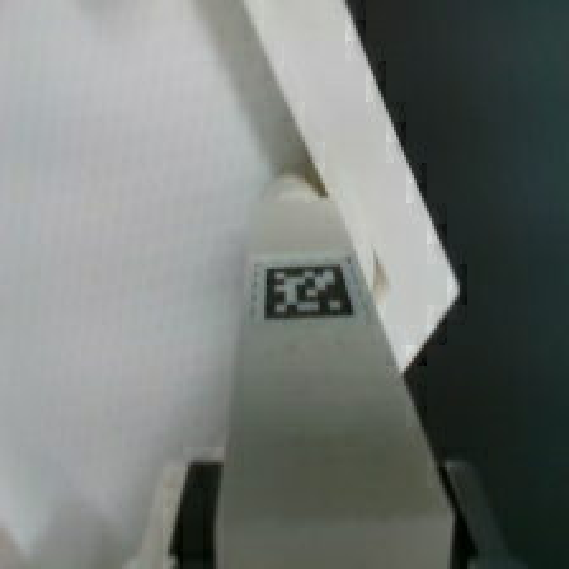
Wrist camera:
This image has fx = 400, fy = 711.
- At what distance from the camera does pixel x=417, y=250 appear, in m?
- 0.152 m.
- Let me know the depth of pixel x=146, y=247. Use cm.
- 17.4 cm.
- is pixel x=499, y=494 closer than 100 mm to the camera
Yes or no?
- No.
